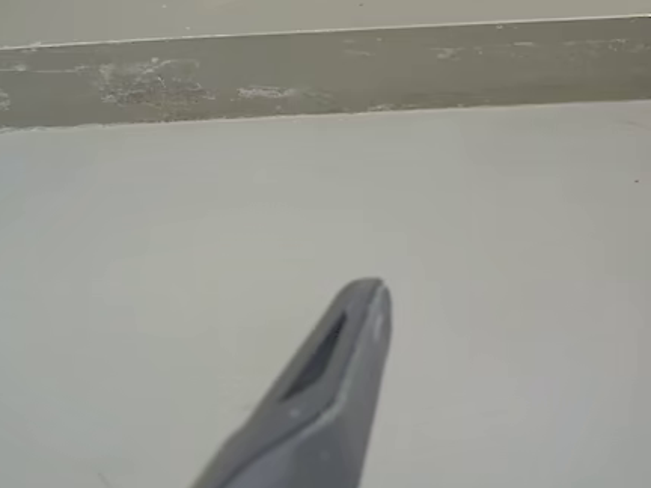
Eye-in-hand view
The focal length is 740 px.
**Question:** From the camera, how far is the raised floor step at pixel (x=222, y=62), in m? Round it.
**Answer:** 0.58 metres

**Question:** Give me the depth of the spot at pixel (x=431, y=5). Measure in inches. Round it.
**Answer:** 21 inches

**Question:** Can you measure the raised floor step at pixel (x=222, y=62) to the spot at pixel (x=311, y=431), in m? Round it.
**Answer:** 0.53 metres

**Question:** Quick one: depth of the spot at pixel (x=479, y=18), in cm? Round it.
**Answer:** 51 centimetres

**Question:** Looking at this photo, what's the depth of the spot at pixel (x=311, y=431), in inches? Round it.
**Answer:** 3 inches

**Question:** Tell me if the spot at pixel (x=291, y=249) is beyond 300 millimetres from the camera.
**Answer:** yes

